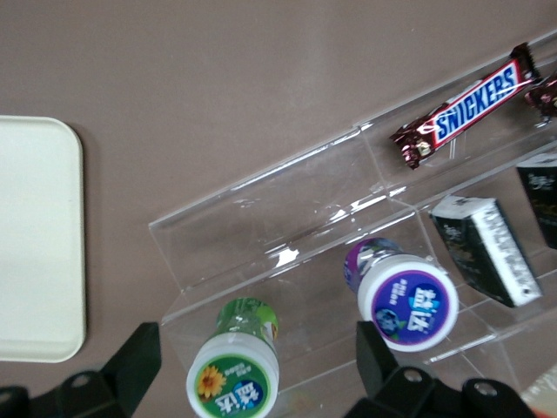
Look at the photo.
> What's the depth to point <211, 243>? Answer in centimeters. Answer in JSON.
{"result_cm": 36.3}
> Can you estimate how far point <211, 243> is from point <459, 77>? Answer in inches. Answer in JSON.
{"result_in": 12.2}
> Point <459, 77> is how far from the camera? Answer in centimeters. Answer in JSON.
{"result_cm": 33.9}
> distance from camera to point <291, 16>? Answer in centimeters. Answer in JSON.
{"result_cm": 34.0}
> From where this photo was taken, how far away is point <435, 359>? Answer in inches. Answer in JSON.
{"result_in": 8.1}
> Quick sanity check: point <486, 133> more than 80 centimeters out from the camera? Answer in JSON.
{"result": false}
